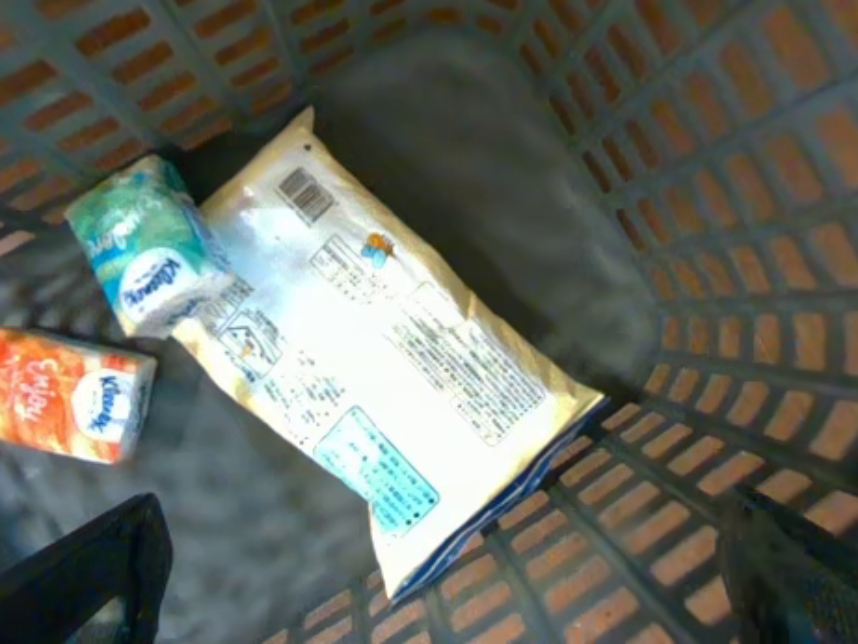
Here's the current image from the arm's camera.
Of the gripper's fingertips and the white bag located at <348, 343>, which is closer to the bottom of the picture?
the gripper's fingertips

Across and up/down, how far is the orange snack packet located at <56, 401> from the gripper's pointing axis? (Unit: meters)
left: 0.185, down: 0.091

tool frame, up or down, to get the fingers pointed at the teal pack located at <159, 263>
down

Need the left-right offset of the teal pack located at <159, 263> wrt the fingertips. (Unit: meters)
left: 0.122

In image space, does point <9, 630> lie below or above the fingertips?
below

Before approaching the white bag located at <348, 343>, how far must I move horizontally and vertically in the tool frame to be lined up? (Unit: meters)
left: 0.047, down: 0.070

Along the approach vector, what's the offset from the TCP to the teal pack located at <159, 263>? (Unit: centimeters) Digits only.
16.7

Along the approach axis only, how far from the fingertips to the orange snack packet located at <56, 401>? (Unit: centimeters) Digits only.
16.4

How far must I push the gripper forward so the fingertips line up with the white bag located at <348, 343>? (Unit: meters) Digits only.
0.183

